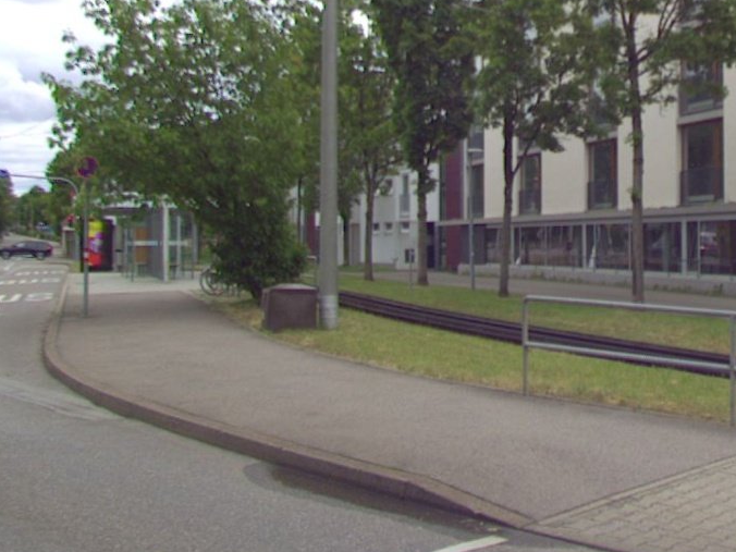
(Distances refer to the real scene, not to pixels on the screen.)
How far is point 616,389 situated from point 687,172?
887 inches

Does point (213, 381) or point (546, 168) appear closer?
point (213, 381)

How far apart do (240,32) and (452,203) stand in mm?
30883

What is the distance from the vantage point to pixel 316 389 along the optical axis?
428 inches

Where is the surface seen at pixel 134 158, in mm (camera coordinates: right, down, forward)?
(-4263, -2147, 21066)

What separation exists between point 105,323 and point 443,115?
14830 millimetres

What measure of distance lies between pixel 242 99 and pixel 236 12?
2796 millimetres

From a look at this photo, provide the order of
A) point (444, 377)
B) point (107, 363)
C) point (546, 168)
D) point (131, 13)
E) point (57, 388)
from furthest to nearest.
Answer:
point (546, 168)
point (131, 13)
point (107, 363)
point (57, 388)
point (444, 377)

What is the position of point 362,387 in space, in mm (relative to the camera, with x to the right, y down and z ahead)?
(-30, 1072, 11085)

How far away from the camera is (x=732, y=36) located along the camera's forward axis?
66.0 feet

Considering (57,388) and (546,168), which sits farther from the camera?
(546,168)

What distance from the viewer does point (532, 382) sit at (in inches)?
434

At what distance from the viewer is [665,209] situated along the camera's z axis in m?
30.1

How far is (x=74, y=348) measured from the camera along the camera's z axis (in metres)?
16.2

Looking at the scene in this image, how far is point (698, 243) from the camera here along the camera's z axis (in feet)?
95.2

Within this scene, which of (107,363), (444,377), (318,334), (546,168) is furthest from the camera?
(546,168)

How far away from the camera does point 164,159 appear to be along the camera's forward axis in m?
21.9

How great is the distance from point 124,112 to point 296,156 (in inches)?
124

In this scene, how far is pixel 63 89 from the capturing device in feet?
64.5

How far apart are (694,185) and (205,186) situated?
15609 mm

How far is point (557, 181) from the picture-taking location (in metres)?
40.1

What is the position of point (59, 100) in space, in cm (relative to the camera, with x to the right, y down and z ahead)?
(-539, -305, 2029)

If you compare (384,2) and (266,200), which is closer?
(266,200)
